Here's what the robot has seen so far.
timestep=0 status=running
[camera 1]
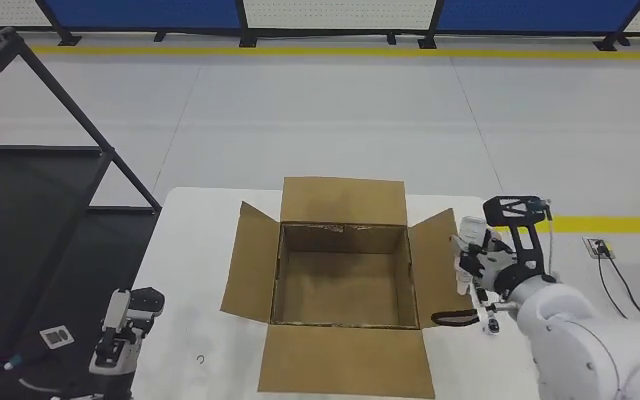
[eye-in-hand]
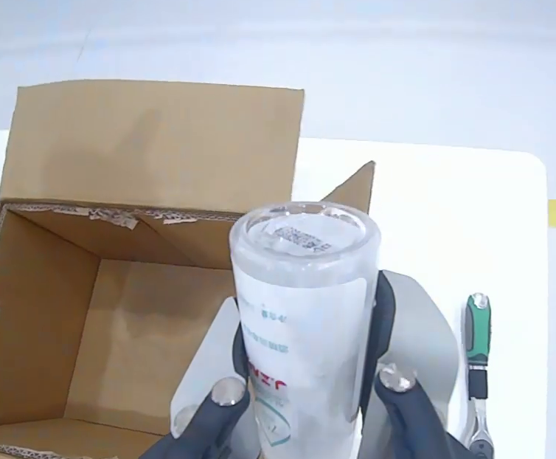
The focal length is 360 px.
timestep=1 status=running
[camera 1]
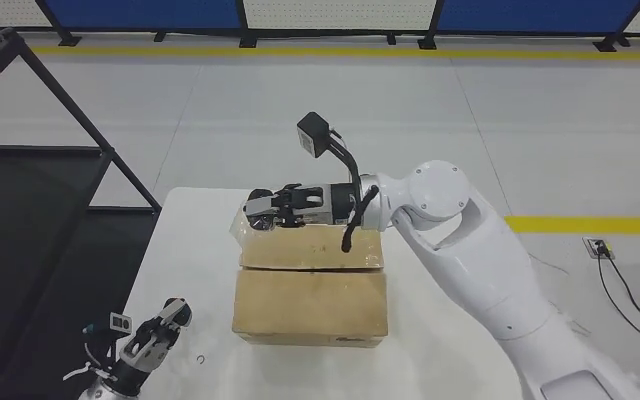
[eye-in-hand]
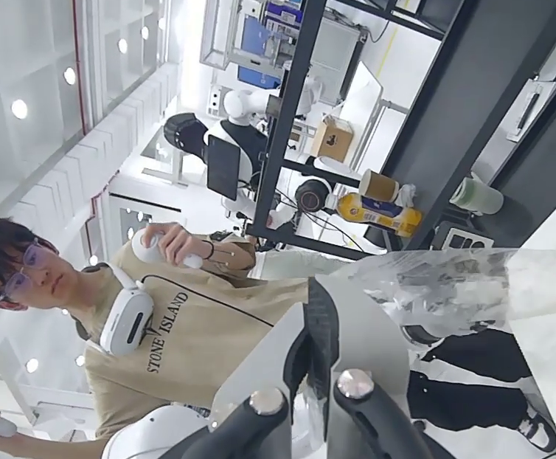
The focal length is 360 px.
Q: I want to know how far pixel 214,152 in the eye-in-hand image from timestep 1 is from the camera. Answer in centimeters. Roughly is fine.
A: Close to 150 centimetres.
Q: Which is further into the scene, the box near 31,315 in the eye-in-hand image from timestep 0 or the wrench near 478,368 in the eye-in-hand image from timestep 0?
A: The box, I'd say.
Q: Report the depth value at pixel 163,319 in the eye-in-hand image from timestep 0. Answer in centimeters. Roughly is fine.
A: Around 48 centimetres.
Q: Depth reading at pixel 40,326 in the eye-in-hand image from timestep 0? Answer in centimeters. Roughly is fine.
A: Its depth is about 43 centimetres.
